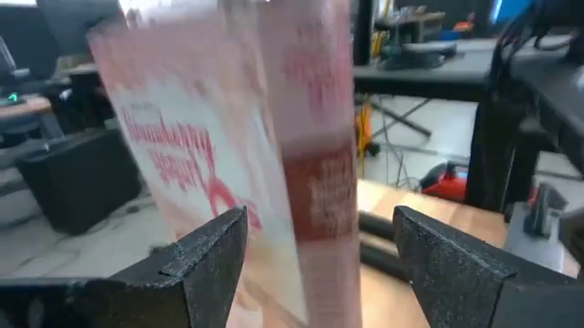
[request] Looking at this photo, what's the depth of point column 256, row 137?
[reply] 0.100m
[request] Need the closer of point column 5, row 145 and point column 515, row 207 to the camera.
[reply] point column 515, row 207
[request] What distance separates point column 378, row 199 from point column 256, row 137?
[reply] 0.398m
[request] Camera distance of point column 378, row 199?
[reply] 0.466m
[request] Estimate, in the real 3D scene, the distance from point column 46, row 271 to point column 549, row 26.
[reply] 2.300m
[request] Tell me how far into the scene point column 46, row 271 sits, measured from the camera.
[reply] 1.673m
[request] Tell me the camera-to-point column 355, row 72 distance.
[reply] 0.747m
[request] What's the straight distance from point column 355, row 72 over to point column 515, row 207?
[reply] 0.490m
